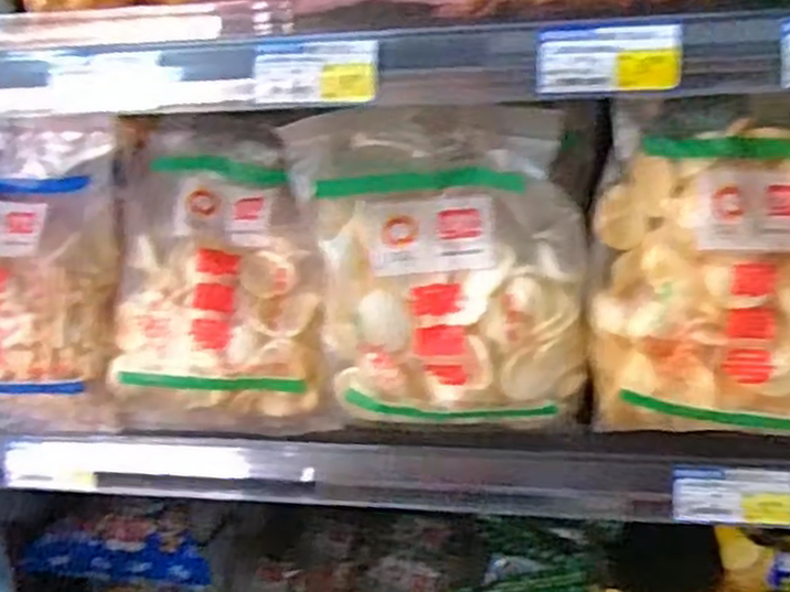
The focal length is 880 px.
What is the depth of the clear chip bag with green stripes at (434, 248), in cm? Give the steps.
Endpoints: (436, 107), (436, 425)
Real span ≈ 21.3 cm
Span in pixels = 425 - 107 = 318 px
Depth = focal length × real span / span in pixels = 880 × 21.3 / 318 = 58.9 cm
